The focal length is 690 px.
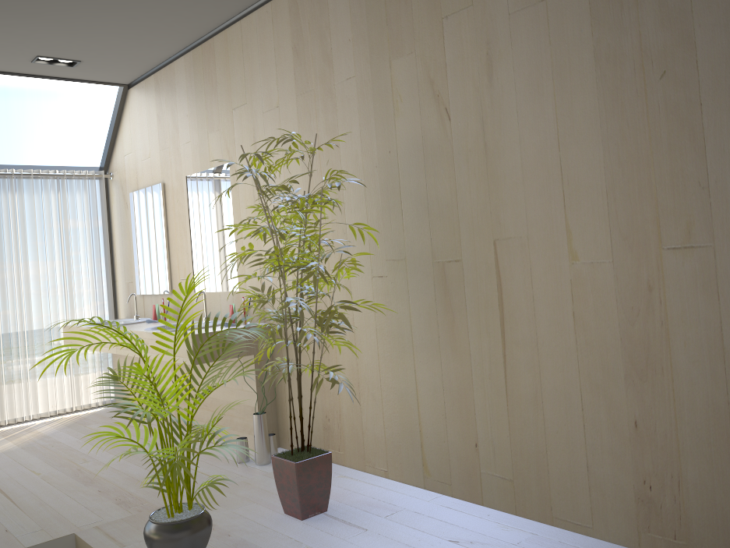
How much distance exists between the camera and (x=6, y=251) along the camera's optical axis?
5.69 metres

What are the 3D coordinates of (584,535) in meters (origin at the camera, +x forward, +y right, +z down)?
(2.70, 0.85, 1.01)

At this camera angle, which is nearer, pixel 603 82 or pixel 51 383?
pixel 603 82

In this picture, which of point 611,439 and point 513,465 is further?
point 513,465

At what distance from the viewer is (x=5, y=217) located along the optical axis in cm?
568

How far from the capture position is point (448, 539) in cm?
278

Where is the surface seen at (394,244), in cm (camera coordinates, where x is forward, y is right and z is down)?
(341, 15, -15)

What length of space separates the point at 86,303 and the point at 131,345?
145 inches

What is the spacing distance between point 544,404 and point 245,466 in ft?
6.40

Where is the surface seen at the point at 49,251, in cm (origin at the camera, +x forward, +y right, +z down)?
(590, -269, -19)

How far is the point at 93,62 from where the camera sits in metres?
5.12

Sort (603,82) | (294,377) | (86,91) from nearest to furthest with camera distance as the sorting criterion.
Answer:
(603,82)
(294,377)
(86,91)

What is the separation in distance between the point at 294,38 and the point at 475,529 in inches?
109

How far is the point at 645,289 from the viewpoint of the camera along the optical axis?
95.6 inches

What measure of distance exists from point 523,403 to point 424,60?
1597 mm

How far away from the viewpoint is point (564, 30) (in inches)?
102

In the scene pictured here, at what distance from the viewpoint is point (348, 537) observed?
9.44ft

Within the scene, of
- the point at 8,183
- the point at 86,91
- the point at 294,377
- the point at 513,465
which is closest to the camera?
the point at 513,465

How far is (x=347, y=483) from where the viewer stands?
11.7 ft

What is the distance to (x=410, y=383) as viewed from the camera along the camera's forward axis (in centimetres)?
340

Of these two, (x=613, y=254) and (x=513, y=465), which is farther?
(x=513, y=465)

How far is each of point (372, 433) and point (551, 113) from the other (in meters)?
1.90

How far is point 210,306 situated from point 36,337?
1893 millimetres
